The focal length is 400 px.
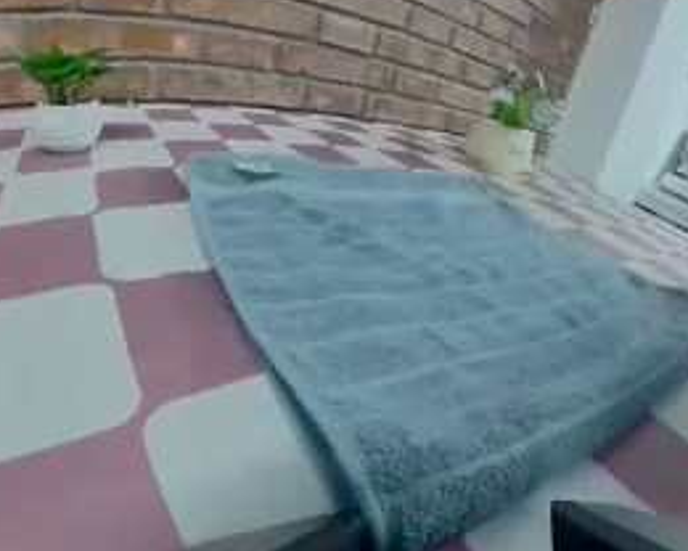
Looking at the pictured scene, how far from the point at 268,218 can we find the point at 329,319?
0.367ft

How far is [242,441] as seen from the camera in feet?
0.432

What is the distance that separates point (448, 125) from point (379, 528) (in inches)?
36.72

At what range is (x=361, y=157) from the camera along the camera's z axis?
50.0 centimetres

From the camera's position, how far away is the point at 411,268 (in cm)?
23.9

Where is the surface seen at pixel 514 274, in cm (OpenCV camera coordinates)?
(11.7, -0.2, 25.9)

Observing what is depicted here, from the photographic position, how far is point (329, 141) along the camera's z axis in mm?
539

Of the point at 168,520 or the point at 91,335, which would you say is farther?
the point at 91,335

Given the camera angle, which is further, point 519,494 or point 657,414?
point 657,414

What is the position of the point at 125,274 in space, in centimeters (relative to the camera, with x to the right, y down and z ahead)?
(-11.3, -0.2, 20.5)

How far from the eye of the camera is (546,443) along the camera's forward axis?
12.3cm

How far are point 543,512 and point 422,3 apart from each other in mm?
854

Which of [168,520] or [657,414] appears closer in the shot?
[168,520]

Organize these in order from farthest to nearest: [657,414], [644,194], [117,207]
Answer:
[644,194] > [117,207] > [657,414]

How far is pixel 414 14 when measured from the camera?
706 millimetres

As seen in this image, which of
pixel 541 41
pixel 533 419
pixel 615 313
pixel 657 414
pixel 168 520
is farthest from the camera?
pixel 541 41

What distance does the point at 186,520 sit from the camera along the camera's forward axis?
0.104m

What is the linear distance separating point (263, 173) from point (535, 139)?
42.10 inches

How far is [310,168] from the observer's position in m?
0.373

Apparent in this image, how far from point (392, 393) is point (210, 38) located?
0.626 metres

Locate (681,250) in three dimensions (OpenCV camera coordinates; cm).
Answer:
(55.0, -5.3, 50.9)

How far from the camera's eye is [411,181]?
39.7cm

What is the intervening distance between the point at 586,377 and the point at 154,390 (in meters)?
0.189
